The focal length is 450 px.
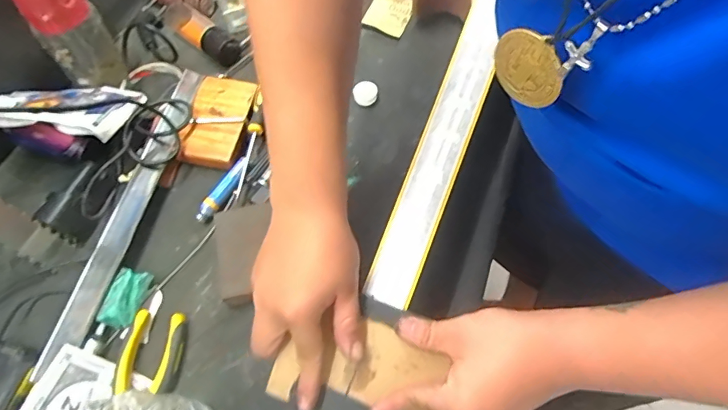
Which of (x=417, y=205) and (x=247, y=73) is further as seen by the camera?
(x=247, y=73)

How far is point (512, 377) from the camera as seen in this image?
32.5cm

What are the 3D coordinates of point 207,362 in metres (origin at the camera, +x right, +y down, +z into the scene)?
(-0.153, 0.154, 0.443)

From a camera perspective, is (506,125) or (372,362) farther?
(506,125)

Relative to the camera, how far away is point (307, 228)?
1.232 ft

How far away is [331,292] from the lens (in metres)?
0.374

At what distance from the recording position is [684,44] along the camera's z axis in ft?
0.576

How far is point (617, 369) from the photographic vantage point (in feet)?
0.968

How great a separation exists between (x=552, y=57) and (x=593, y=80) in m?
0.025

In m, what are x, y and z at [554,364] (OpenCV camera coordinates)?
(0.133, 0.112, 0.317)

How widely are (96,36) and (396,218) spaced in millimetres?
431

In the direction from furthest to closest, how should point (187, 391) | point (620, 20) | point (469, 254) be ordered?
1. point (469, 254)
2. point (187, 391)
3. point (620, 20)

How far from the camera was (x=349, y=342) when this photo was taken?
38.1 centimetres

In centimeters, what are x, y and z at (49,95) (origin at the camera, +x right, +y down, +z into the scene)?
(-37.3, -13.0, 53.6)

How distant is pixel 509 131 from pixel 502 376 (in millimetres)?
335

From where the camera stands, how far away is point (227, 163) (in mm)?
537

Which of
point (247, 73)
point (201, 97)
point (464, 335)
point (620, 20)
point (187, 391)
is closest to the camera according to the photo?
point (620, 20)

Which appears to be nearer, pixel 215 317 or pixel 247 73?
pixel 215 317

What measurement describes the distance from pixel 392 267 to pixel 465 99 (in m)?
0.216

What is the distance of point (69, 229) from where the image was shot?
1.621ft

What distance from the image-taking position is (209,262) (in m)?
0.502

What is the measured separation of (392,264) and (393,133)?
218 millimetres

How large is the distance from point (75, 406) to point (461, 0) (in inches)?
26.60
